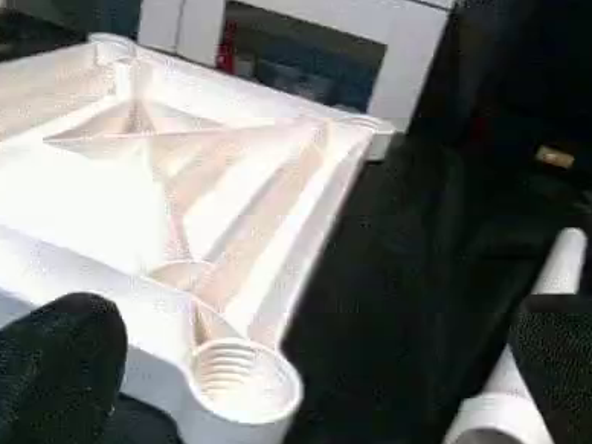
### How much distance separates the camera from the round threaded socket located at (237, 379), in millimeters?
283 millimeters

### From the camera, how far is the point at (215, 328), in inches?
11.6 inches

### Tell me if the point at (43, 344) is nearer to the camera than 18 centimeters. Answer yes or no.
yes

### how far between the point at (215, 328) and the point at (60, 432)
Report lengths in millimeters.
223 millimeters

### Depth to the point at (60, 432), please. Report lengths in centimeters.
7.4 centimeters

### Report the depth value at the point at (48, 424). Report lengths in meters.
0.071 meters

